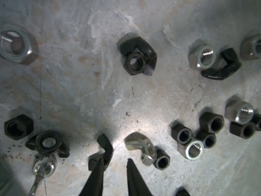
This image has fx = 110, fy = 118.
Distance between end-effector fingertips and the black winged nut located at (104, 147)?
0.8 inches
